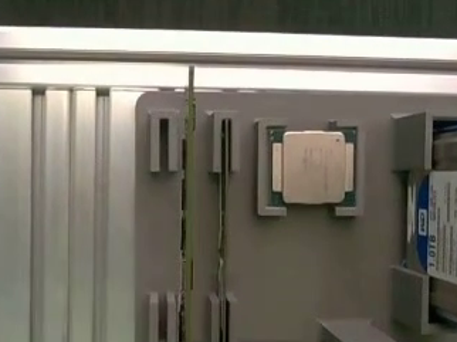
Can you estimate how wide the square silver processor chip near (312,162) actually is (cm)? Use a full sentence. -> The real-world width of the square silver processor chip near (312,162) is close to 3.8 centimeters.
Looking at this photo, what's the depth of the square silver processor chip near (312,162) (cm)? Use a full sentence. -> The picture puts the square silver processor chip near (312,162) at a depth of 33.1 centimeters.
